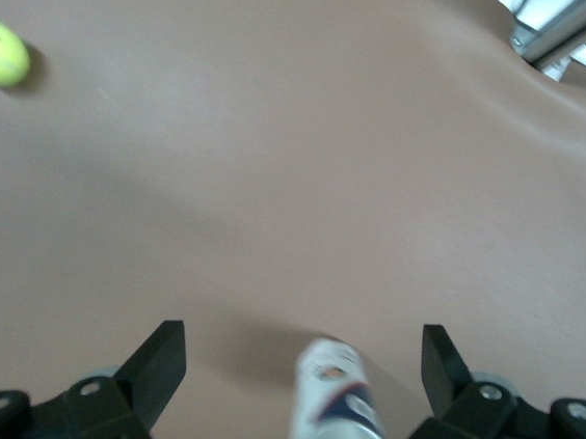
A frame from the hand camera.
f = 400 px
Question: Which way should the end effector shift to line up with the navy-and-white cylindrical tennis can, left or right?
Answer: Right

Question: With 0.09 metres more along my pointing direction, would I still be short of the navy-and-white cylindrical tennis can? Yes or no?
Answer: Yes

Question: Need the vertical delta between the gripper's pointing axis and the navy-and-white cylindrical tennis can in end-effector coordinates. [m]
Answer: Down by 0.134 metres

